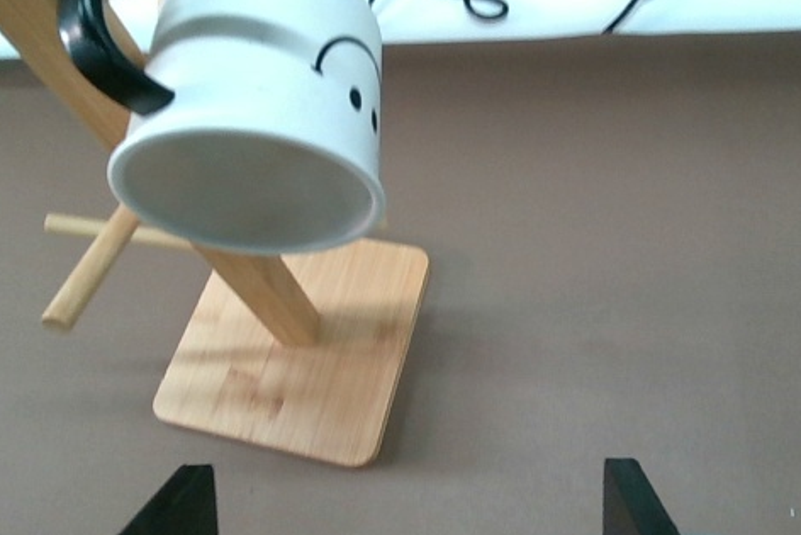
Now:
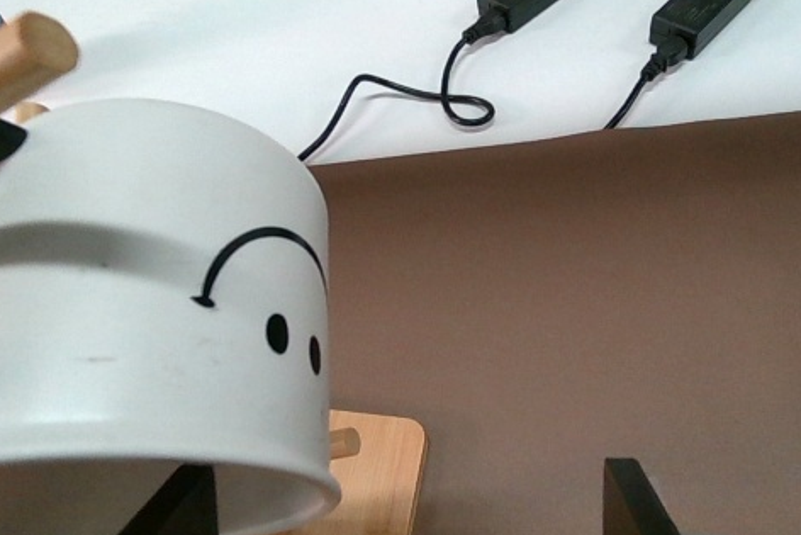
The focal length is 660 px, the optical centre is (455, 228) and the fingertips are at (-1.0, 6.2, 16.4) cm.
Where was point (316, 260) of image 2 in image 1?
[376, 66]
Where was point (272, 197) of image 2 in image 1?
[354, 20]
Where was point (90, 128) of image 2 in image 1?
out of view
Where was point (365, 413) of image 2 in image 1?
[382, 241]
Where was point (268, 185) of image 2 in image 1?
[352, 13]
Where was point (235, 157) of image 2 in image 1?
out of view
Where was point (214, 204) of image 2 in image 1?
[322, 17]
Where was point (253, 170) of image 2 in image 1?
[343, 2]
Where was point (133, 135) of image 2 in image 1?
out of view
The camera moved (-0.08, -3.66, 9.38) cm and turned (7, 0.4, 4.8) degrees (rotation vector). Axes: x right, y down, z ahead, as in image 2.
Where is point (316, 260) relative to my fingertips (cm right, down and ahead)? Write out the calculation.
Same point in image 1: (376, 66)
Lens distortion: small
With the camera's turn undone = (376, 66) rotated by (-7, -0.4, -4.8) degrees = (363, 156)
Parallax in y = 156 − 260 = -104 px
Pixels from centre = 156 − 228 = -72 px
Depth = (focal length × move down − pixels from centre × move ahead) / parallax = (660 × (-3.66) − (-72) × 9.38) / (-104) = (-2415.6 − (-675.36)) / (-104) = -1740.24 / (-104) = 16.7 cm
Right of the camera = (x − centre x) × depth / focal length = (316 − 455) × 16.7 / 660 = -3.5 cm
Down from the camera = (y − centre y) × depth / focal length = (260 − 228) × 16.7 / 660 = 0.8 cm
From the fingertips = (right, down, depth) − fingertips = (-3.5, 0.8, 16.7) − (-1.0, 6.2, 16.4) = (-2.5, -5.4, 0.3) cm
If I closed now, would that point be between the fingertips? no
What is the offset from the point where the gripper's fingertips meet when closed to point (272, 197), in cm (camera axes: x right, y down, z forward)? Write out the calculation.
Same point in image 1: (354, 20)
Lens distortion: small
With the camera's turn undone = (354, 20) rotated by (-7, -0.4, -4.8) degrees = (339, 114)
Parallax in y = 114 − 197 = -83 px
Pixels from centre = 114 − 228 = -114 px
Depth = (focal length × move down − pixels from centre × move ahead) / parallax = (660 × (-3.66) − (-114) × 9.38) / (-83) = (-2415.6 − (-1069.32)) / (-83) = -1346.28 / (-83) = 16.2 cm
Right of the camera = (x − centre x) × depth / focal length = (272 − 455) × 16.2 / 660 = -4.5 cm
Down from the camera = (y − centre y) × depth / focal length = (197 − 228) × 16.2 / 660 = -0.8 cm
From the fingertips = (right, down, depth) − fingertips = (-4.5, -0.8, 16.2) − (-1.0, 6.2, 16.4) = (-3.5, -7.0, -0.2) cm
If I closed now, would that point be between the fingertips? no
